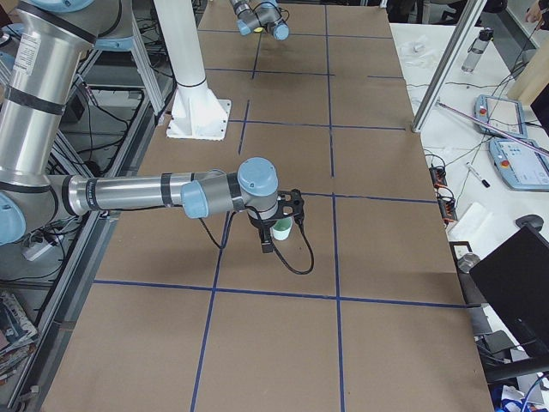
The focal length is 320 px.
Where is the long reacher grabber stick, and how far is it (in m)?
(518, 138), 1.519 m
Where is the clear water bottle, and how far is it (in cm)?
(477, 48), 182.0 cm
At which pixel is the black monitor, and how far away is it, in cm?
(514, 277), 82.4 cm
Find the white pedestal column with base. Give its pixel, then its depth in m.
(198, 113), 1.383 m
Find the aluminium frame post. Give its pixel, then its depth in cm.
(472, 15), 101.6 cm
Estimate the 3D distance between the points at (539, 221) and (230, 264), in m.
1.231
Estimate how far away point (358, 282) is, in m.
1.036
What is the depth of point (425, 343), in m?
0.930
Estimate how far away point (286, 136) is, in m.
1.429
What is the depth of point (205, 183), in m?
0.626
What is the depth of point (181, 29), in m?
1.088
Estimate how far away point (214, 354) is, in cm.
91.5
